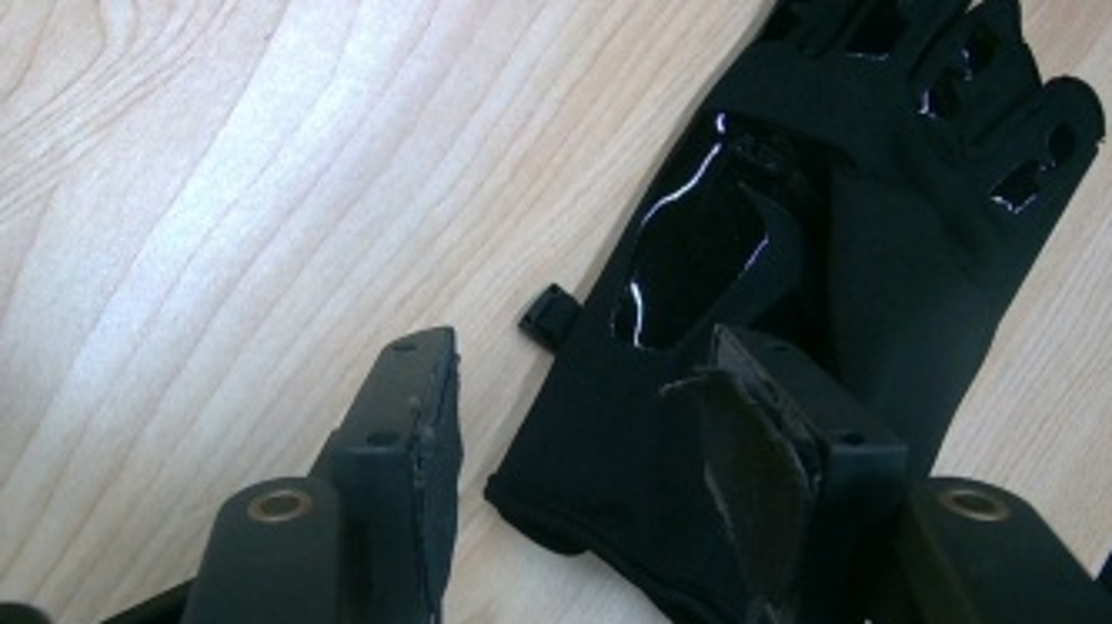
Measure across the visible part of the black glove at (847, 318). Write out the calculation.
Actual span ≈ 8.9 cm
Edge pixels: (653, 191), (960, 393)
Span in pixels = √((960 - 653)² + (393 - 191)²) = 367 px
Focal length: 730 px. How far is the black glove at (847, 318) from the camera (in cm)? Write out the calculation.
Depth = focal length × actual span / span in pixels = 730 × 8.9 / 367 = 17.7 cm
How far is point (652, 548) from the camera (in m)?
0.149
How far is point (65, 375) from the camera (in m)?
0.154
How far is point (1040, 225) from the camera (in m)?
0.191
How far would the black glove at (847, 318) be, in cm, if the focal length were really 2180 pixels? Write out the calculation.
Depth = focal length × actual span / span in pixels = 2180 × 8.9 / 367 = 52.9 cm
